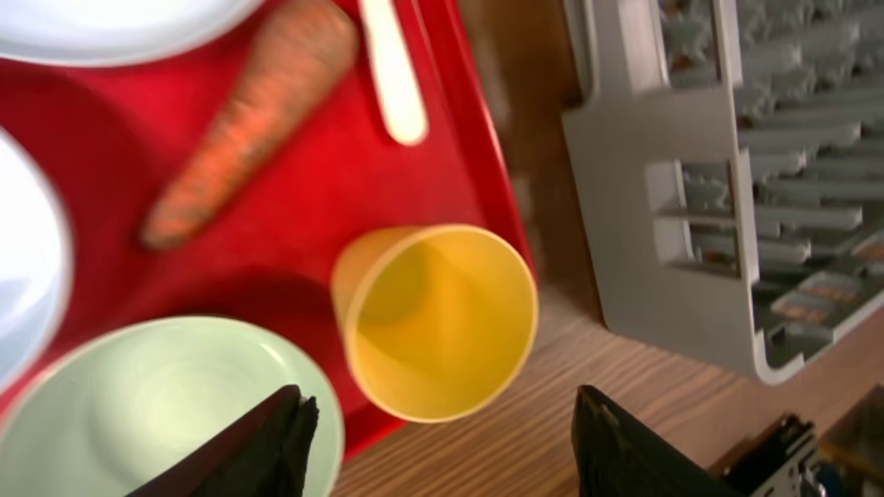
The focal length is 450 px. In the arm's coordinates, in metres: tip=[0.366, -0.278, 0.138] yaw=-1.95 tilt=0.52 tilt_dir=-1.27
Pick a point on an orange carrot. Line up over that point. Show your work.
Orange carrot: pixel (301, 60)
Spot straight below the gripper: (344, 301)
Offset right in the picture ≈ -0.012 m
Offset up in the picture ≈ 0.098 m
Picture right, in the arm's axes = (cos(yaw), sin(yaw)) = (cos(-1.95), sin(-1.95)) = (-0.370, -0.929)
Picture up, in the arm's axes = (-sin(yaw), cos(yaw)) = (0.929, -0.370)
Move = offset right × picture right + offset up × picture up = -0.012 × (-0.370, -0.929) + 0.098 × (0.929, -0.370) = (0.095, -0.025) m
New position = tip + move = (0.366, -0.278) + (0.095, -0.025) = (0.461, -0.303) m
Length of the move = √(0.095² + (-0.025)²) = 0.098 m
Lined up already (within 0.02 m)? 0.098 ≥ 0.02, so no
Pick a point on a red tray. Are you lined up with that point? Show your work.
Red tray: pixel (108, 124)
Spot straight below the gripper: (344, 301)
Offset right in the picture ≈ -0.086 m
Offset up in the picture ≈ 0.072 m
Picture right, in the arm's axes = (cos(yaw), sin(yaw)) = (cos(-1.95), sin(-1.95)) = (-0.370, -0.929)
Picture up, in the arm's axes = (-sin(yaw), cos(yaw)) = (0.929, -0.370)
Move = offset right × picture right + offset up × picture up = -0.086 × (-0.370, -0.929) + 0.072 × (0.929, -0.370) = (0.099, 0.053) m
New position = tip + move = (0.366, -0.278) + (0.099, 0.053) = (0.465, -0.225) m
Length of the move = √(0.099² + 0.053²) = 0.112 m
Lined up (within 0.02 m)? 0.112 ≥ 0.02, so no
